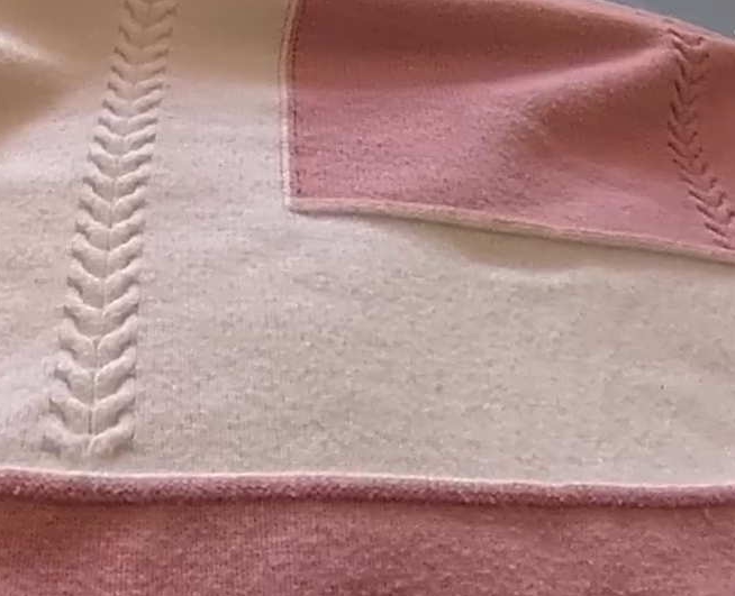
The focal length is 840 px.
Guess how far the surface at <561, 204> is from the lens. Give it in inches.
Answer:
Depth: 11.2 inches.
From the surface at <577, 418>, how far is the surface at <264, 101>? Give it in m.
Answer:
roughly 0.152 metres
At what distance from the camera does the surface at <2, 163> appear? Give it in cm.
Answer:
Somewhere near 23.8 centimetres.
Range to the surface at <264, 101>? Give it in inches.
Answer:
That's 11.3 inches.
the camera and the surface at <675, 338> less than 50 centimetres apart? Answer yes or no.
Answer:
Yes.
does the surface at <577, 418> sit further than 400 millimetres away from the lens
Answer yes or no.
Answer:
No.
